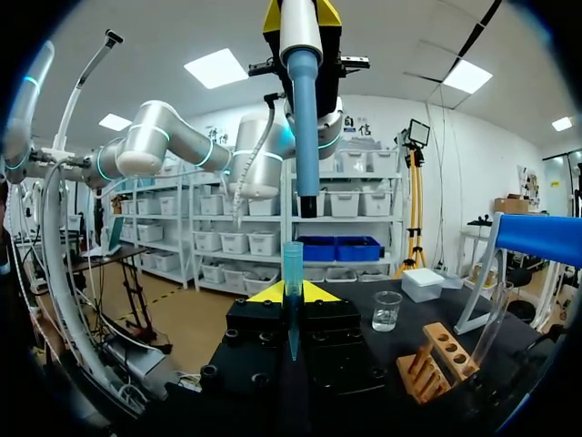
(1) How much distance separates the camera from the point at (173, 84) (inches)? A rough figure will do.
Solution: The camera is 67in from the point at (173, 84).
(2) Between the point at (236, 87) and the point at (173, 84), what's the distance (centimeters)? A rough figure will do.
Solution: 90cm
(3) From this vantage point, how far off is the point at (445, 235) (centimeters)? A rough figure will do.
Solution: It's roughly 205cm from the lens.
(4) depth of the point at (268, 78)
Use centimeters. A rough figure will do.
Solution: That's 197cm.
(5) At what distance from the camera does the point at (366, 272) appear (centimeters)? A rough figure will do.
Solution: I'd estimate 211cm.
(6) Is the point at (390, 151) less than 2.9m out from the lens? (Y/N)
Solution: Y.
